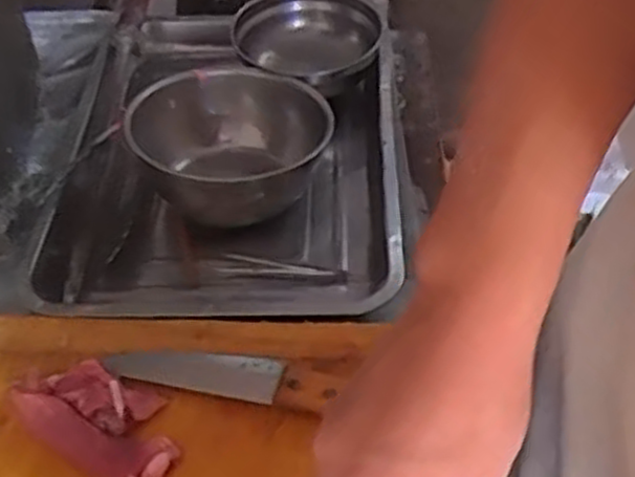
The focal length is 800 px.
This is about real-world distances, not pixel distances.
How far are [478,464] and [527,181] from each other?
11.8 centimetres

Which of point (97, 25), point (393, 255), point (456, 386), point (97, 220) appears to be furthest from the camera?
point (97, 25)

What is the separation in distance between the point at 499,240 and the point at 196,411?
0.876ft

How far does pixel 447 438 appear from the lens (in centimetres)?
32.1

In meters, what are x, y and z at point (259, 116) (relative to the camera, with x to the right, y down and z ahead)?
(-0.049, -0.104, 0.686)

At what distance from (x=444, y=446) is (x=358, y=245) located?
0.339 metres

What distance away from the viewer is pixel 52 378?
52.4cm

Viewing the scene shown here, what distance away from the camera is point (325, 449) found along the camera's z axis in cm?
33.3

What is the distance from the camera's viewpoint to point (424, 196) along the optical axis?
28.74 inches

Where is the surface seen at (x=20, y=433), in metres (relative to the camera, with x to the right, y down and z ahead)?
(-0.189, 0.124, 0.510)

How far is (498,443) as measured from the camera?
329 millimetres

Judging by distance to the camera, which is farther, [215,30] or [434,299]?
[215,30]

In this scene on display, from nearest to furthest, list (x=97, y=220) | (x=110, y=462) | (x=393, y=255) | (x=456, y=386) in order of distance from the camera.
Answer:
(x=456, y=386)
(x=110, y=462)
(x=393, y=255)
(x=97, y=220)

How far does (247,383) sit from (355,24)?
1.400ft

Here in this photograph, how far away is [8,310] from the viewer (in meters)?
0.592

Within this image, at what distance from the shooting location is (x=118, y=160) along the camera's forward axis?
2.322 ft

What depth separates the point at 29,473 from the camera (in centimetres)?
49.4

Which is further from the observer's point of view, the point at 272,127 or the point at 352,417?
the point at 272,127

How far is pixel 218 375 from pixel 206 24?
0.486m

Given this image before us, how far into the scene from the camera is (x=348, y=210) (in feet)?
2.399

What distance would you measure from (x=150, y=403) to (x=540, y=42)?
1.102 feet

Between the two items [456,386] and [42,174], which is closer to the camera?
[456,386]

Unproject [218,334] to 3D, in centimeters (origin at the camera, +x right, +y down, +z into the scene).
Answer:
(-6.9, 6.7, 55.8)
